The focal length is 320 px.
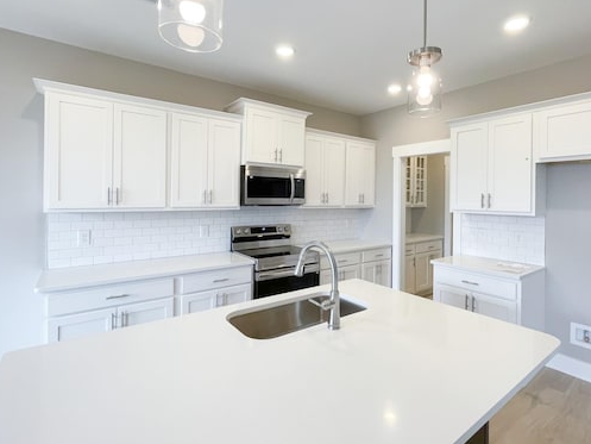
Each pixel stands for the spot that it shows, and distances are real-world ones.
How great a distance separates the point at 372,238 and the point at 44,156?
144 inches

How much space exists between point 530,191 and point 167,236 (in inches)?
132

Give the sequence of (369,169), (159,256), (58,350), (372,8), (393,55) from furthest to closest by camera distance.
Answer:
(369,169) → (159,256) → (393,55) → (372,8) → (58,350)

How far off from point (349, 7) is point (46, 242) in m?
2.91

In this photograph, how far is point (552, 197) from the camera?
277 centimetres

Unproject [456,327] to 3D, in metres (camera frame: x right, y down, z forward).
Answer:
(0.76, 0.49, 1.51)

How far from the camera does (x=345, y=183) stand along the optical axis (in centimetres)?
419

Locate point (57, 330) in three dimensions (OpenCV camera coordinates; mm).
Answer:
(-1579, 710, 2341)

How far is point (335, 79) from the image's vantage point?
327 centimetres

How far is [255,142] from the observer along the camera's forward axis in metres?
3.29

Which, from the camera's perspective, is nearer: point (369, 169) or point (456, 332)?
point (456, 332)

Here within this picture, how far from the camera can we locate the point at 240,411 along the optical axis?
3.16 ft

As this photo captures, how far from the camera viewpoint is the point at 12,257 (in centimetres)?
268

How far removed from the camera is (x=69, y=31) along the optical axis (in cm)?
249

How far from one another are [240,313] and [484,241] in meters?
2.75

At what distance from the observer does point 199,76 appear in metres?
3.33

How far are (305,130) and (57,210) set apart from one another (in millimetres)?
2412

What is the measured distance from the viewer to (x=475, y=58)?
263 cm

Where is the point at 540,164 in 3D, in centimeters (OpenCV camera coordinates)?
(218, -51, 269)

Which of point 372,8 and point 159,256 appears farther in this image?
point 159,256

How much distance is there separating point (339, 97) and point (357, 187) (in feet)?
3.93

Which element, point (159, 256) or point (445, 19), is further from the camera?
point (159, 256)

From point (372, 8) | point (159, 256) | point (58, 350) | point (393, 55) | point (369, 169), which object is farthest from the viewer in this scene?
point (369, 169)
